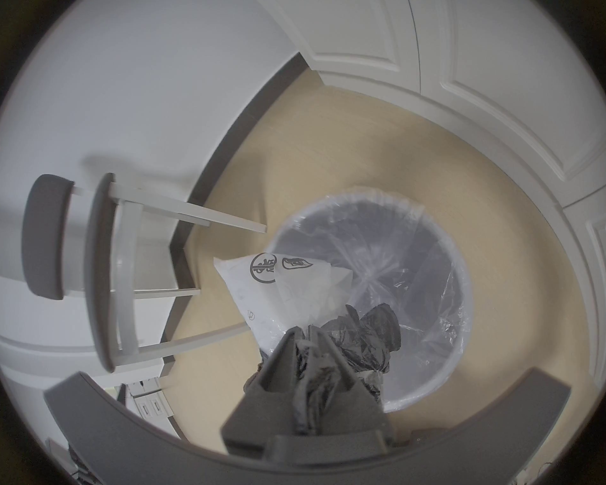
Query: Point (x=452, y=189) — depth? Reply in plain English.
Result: 11.0in from the camera.
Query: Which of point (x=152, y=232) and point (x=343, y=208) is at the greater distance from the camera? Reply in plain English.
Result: Farther: point (x=152, y=232)
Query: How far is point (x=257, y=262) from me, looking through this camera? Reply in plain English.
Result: Looks like 4.7in.
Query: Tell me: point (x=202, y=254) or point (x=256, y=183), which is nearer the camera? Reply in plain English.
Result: Should be point (x=256, y=183).
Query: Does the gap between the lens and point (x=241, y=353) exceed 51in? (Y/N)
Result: N
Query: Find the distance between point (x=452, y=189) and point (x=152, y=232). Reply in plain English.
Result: I'd say 45.3in.
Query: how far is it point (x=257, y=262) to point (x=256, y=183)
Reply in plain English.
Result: Estimated: 21.1in.
